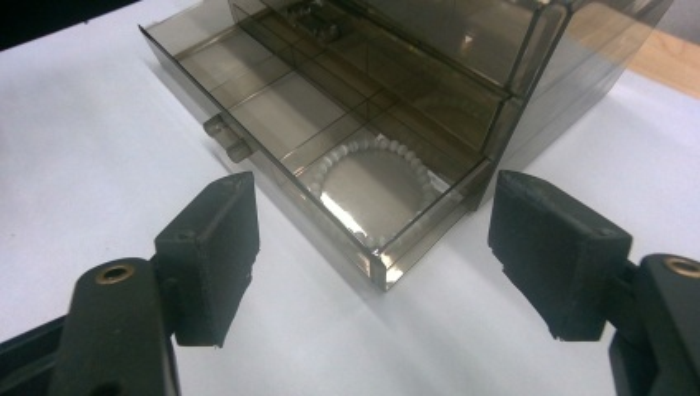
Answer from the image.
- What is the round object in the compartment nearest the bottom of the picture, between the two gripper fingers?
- A beaded bracelet
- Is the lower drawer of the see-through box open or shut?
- Open
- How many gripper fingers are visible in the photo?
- Two
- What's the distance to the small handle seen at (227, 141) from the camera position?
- 7.6 inches
